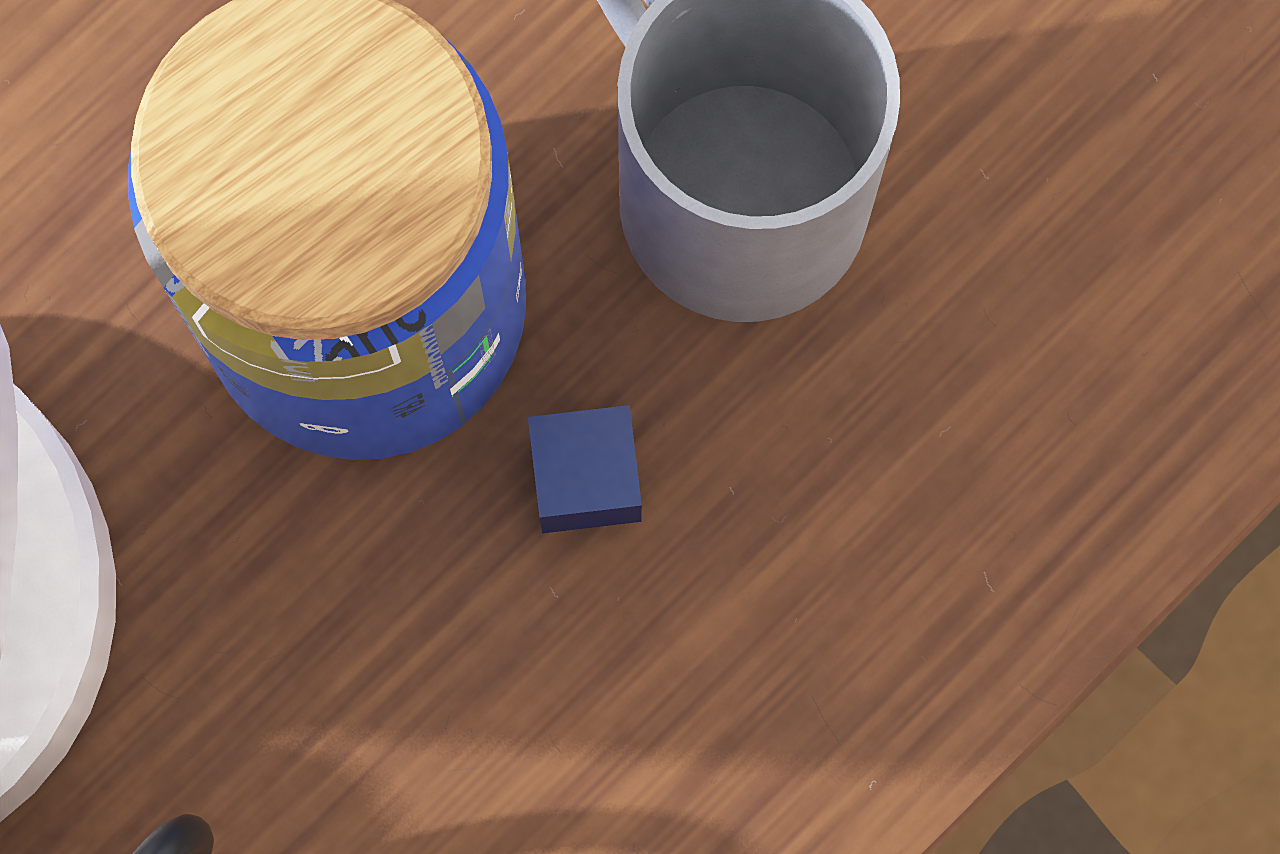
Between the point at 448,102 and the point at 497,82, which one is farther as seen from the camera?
the point at 497,82

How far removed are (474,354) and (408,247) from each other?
0.08 m

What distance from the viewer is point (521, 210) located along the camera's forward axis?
2.779 ft

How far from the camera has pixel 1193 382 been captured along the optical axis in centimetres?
83.9

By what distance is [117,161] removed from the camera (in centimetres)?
84.9

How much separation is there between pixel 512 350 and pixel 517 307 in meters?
0.02

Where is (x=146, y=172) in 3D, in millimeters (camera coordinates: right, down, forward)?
(-107, -55, 696)

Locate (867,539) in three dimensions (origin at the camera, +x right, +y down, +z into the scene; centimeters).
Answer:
(5.9, 2.9, 83.1)

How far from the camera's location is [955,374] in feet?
2.75

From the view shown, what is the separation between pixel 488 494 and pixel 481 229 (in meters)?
0.14

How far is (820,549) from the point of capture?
830 millimetres

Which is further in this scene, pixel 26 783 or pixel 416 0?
pixel 416 0

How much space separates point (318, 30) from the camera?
702mm

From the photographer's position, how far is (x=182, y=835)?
2.435 feet

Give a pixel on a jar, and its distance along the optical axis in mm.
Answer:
[333, 220], 694 mm

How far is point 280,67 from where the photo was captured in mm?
701

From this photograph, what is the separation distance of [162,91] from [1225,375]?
0.980 ft

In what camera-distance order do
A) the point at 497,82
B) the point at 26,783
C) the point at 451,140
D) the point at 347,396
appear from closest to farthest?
the point at 451,140, the point at 347,396, the point at 26,783, the point at 497,82
